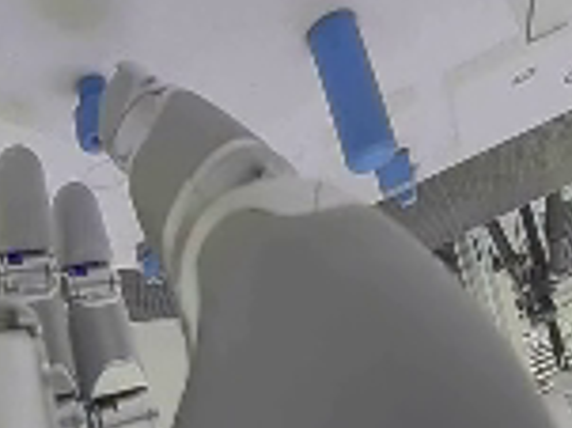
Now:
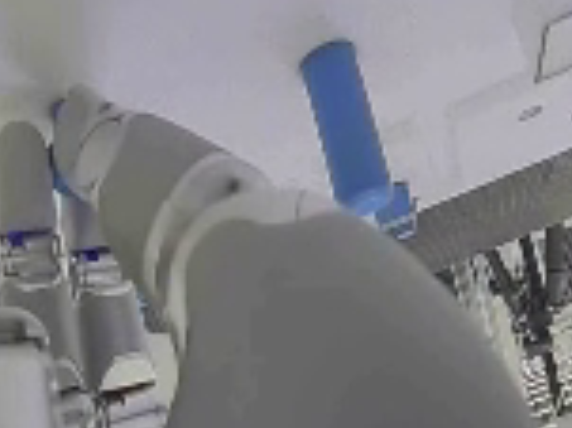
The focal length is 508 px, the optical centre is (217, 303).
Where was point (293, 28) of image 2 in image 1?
[300, 0]
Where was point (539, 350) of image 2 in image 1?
[543, 319]
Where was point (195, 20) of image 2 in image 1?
out of view
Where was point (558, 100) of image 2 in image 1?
[549, 62]
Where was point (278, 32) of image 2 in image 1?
[287, 5]
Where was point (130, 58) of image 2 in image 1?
[153, 33]
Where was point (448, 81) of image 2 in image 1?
[444, 47]
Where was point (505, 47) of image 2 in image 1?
[496, 11]
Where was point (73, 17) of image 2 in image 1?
out of view
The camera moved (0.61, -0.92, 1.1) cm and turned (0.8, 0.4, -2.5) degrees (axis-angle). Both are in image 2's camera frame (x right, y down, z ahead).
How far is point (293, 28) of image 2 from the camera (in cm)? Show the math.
In image 1: (300, 0)
Lens distortion: too large to triangulate
Depth ≈ 13.3 cm
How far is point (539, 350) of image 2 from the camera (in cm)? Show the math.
In image 1: (543, 319)
Lens distortion: too large to triangulate
Depth ≈ 74.6 cm
